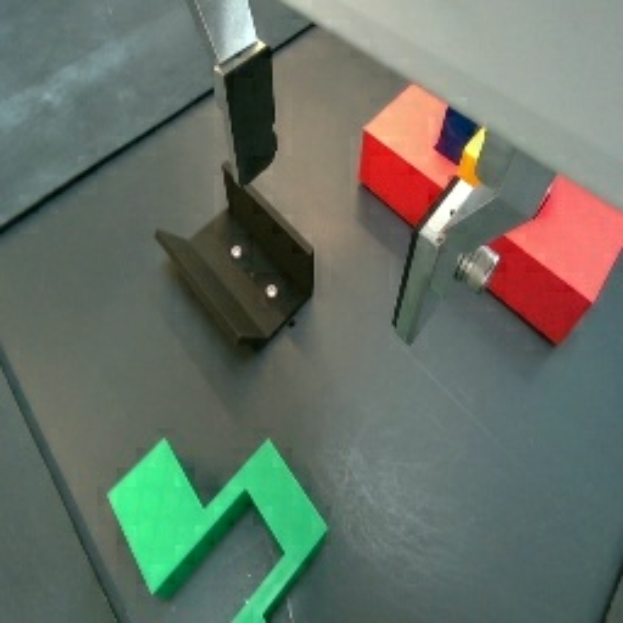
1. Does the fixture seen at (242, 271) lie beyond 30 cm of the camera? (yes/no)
Yes
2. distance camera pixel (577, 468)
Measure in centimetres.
29.0 cm
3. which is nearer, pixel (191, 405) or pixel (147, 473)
Pixel (147, 473)
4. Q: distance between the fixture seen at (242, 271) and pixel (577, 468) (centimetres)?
30.4 cm
